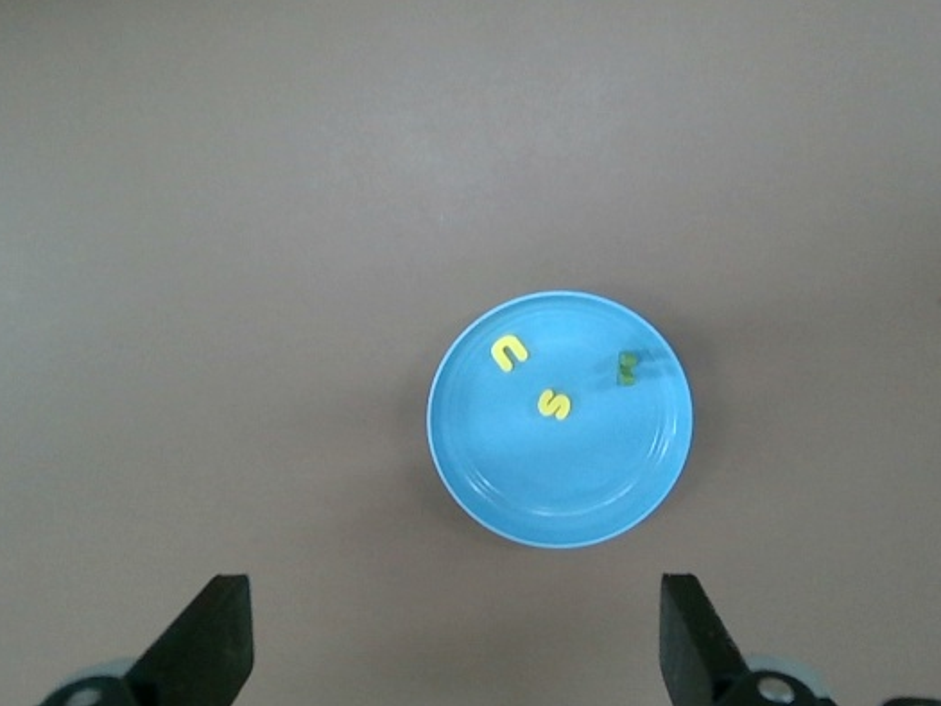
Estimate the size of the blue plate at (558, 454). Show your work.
Actual span ≈ 19.7 cm
Edges: (427, 420), (692, 420)
Apparent span = 692 - 427 = 265 px
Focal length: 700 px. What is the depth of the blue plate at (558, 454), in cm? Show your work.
Distance = focal length × actual span / apparent span = 700 × 19.7 / 265 = 52.0 cm
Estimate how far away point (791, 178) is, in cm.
51.3
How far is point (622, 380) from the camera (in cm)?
52.5
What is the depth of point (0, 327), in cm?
54.4
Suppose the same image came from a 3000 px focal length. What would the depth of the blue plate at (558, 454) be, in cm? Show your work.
Distance = focal length × actual span / apparent span = 3000 × 19.7 / 265 = 223.0 cm
